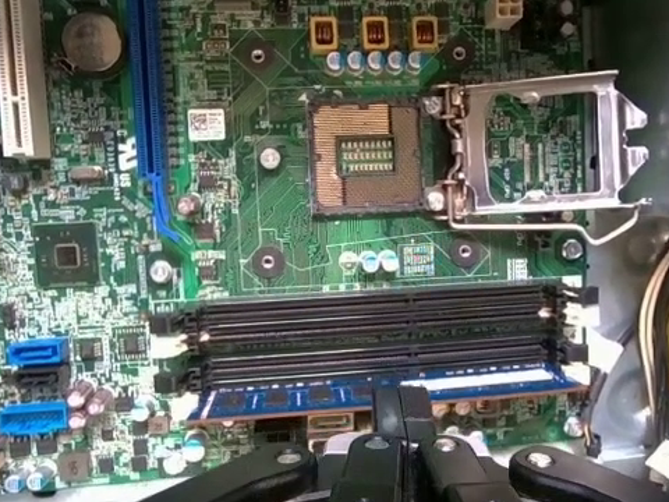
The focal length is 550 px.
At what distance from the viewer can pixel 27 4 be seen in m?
0.182

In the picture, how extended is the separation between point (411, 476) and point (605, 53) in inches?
6.96

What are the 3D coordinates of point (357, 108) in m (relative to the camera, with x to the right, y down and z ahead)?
(0.009, -0.053, 0.203)

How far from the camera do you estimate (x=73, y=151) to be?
0.197 meters

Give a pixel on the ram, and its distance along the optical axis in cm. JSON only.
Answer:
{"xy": [346, 393], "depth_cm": 19.5}

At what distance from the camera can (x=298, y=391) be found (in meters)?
0.198

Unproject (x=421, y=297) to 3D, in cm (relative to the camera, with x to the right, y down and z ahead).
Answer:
(3.3, 1.8, 20.8)

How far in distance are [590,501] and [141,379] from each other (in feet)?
0.526

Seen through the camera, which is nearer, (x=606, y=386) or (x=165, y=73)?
(x=165, y=73)

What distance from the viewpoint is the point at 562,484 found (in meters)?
0.102

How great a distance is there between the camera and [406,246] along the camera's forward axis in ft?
0.690

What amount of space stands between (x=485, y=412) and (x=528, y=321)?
3.9 cm

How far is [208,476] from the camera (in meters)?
0.106

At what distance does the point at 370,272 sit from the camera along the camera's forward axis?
0.203m

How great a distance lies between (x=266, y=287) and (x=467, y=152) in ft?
0.294

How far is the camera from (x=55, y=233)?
198 millimetres

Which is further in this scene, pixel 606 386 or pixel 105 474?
pixel 606 386
